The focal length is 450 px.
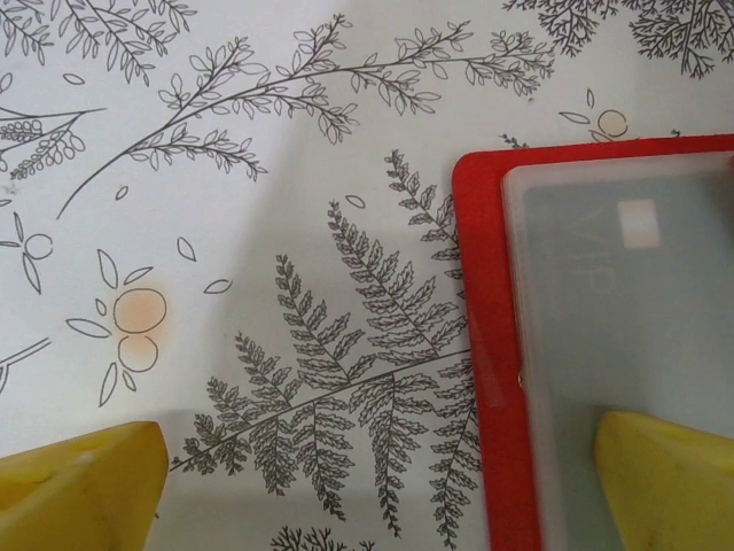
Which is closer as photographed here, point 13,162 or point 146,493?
point 146,493

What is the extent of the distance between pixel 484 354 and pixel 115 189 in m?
0.098

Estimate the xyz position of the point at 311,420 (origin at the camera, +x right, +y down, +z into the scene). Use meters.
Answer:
(-0.014, 0.033, 0.103)

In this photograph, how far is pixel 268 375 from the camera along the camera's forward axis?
0.343 ft

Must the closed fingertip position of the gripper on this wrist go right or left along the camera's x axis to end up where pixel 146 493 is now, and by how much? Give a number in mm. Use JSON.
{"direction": "left", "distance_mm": 46}

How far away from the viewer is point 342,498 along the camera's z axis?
0.101 metres

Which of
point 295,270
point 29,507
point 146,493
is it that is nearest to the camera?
point 29,507

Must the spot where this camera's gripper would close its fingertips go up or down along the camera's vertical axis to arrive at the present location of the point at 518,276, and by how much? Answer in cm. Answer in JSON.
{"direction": "up", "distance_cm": 3.4}

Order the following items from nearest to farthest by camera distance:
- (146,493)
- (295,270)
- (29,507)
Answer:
1. (29,507)
2. (146,493)
3. (295,270)

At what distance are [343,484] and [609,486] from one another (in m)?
0.056

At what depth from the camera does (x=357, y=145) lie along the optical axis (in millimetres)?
112

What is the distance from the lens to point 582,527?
9.9cm

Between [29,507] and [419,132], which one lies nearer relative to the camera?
[29,507]

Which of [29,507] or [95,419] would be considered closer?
[29,507]

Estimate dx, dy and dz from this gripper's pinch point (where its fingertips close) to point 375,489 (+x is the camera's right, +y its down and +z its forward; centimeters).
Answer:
(-0.1, 1.4, 0.7)

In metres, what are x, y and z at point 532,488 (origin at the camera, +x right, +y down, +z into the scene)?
(0.036, 0.047, 0.098)

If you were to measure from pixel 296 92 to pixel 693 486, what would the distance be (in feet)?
0.373

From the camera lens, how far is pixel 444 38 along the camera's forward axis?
0.379 ft

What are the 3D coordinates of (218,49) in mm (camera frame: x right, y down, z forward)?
(-40, -59, 115)

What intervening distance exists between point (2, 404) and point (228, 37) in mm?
105

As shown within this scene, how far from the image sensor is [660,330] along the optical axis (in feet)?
0.333

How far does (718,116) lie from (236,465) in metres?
0.146

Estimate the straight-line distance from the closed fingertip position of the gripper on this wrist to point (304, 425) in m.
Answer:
0.019

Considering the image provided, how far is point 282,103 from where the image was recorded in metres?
0.113

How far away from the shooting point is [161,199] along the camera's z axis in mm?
110

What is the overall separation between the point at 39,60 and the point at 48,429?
0.306 feet

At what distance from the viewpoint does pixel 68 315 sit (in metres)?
0.106
